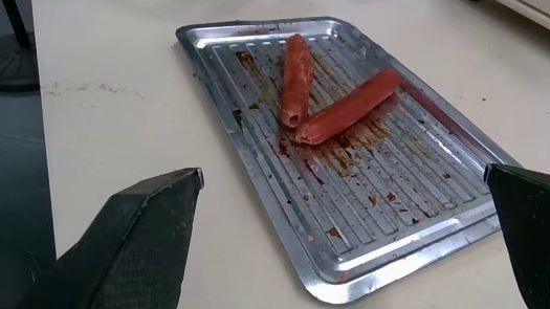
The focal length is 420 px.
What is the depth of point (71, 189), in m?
0.17
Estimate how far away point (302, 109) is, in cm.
23.1
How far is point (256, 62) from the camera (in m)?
0.28
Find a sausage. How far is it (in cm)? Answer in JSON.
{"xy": [347, 111], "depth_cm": 24.0}
